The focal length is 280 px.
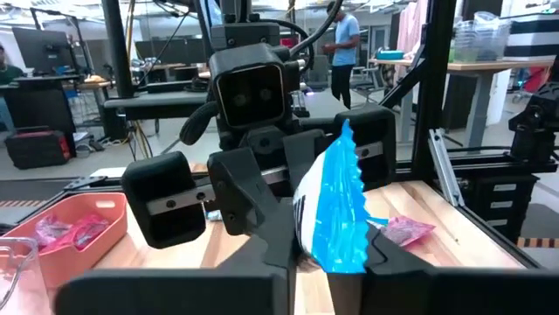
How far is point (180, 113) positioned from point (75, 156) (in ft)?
11.865

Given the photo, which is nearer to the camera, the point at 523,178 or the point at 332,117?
the point at 523,178

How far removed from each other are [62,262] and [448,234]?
0.509m

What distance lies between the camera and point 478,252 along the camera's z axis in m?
0.370

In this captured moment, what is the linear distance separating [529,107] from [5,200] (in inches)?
145.99

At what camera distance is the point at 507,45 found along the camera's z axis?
6.145 feet

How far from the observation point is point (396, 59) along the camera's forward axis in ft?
10.107

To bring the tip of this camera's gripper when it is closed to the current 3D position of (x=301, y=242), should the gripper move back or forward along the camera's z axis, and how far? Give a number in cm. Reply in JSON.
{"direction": "back", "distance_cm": 3.4}

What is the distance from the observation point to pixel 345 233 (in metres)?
0.066

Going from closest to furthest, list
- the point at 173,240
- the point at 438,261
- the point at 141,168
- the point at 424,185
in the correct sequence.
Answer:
the point at 141,168 → the point at 173,240 → the point at 438,261 → the point at 424,185

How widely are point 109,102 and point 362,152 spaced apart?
947mm

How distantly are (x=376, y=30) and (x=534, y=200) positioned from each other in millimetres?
3182

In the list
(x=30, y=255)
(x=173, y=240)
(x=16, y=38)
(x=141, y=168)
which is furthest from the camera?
(x=16, y=38)

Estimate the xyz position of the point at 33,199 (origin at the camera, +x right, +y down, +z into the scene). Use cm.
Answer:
(-229.9, 36.7, 258.9)

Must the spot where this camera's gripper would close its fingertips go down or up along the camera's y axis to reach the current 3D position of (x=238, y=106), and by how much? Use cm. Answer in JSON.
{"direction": "up", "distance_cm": 5.5}

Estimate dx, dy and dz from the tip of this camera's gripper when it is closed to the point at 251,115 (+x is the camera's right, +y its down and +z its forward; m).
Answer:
(-0.032, -0.050, 0.087)

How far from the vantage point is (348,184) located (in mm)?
70

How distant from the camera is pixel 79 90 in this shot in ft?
13.504

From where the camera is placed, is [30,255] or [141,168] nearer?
[141,168]

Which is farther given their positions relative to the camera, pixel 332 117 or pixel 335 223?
pixel 332 117

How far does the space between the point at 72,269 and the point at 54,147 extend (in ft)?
12.739

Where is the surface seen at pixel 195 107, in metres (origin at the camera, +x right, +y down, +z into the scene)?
(-0.273, -0.166, 0.888)

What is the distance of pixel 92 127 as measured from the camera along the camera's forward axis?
170.46 inches

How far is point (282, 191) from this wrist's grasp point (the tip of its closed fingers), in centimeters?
9.1

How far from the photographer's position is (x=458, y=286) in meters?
0.035

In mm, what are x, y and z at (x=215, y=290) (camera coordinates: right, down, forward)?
(-8, 16, 35)

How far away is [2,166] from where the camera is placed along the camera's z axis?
136.26 inches
